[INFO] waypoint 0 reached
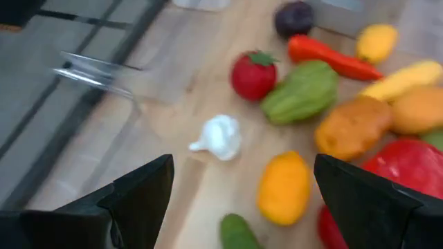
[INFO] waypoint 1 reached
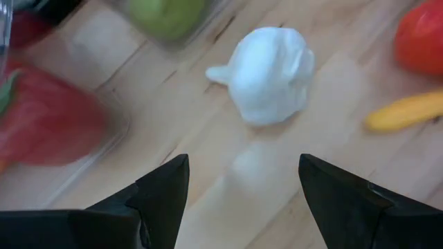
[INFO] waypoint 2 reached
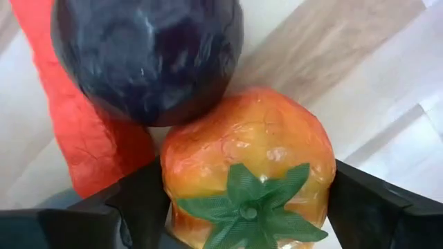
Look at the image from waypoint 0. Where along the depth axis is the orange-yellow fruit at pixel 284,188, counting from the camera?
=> 22.9 centimeters
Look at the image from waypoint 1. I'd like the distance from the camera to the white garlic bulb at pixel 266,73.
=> 12.5 centimeters
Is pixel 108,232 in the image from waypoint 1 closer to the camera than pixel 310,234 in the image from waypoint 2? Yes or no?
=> yes
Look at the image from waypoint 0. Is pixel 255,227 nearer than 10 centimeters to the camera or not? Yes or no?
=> no
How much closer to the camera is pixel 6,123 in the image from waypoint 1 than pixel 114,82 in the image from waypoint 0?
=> 14.8 centimeters
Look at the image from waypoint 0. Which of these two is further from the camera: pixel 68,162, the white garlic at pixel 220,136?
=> pixel 68,162
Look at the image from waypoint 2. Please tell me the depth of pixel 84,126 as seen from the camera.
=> 9.7 centimeters
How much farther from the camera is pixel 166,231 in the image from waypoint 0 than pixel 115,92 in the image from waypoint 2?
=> 21.3 centimeters
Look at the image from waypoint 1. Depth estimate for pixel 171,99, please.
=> 17.9 centimeters
